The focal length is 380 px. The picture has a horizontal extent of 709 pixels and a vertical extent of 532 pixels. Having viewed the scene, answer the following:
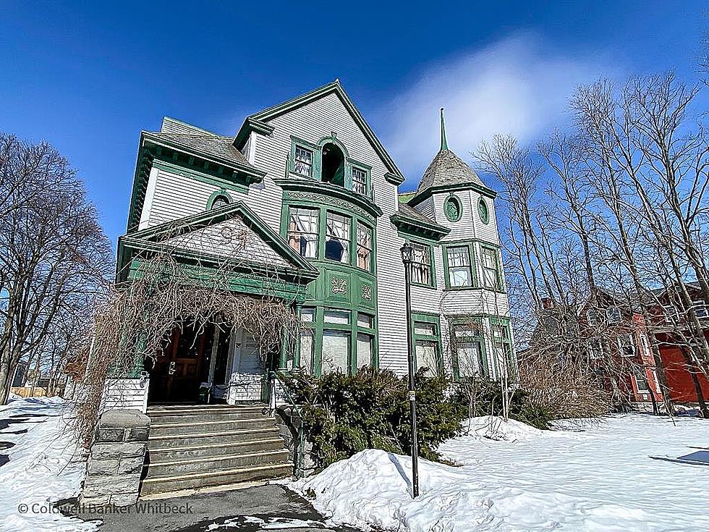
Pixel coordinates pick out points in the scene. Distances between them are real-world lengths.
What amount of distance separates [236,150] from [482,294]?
11.9m

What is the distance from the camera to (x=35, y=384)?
136ft

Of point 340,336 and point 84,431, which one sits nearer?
point 84,431

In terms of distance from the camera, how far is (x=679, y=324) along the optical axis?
19.4 metres

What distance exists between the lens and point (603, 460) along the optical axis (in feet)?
26.2

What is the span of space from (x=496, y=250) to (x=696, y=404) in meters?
17.6

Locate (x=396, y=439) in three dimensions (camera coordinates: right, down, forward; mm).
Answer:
(929, 3810, 8234)

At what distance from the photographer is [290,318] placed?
9469 millimetres

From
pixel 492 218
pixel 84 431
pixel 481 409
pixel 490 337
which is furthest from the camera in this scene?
pixel 492 218

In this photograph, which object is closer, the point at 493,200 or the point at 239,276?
the point at 239,276

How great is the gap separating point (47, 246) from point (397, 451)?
25.7 meters

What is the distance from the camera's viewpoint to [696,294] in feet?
79.7

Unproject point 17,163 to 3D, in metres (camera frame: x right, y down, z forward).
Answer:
(-20.05, -6.10, 22.30)

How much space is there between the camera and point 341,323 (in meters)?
12.6

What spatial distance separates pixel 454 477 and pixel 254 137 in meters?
12.2

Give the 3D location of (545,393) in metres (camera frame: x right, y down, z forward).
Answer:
(7.05, 4.71, 13.88)

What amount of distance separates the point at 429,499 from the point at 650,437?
1054 cm

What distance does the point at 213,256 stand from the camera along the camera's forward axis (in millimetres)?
9180

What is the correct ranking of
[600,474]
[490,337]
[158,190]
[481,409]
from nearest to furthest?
[600,474], [158,190], [481,409], [490,337]

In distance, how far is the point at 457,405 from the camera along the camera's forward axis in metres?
13.2

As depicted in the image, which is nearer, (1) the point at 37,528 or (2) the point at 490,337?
(1) the point at 37,528

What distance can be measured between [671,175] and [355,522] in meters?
20.7

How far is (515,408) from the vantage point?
1309cm
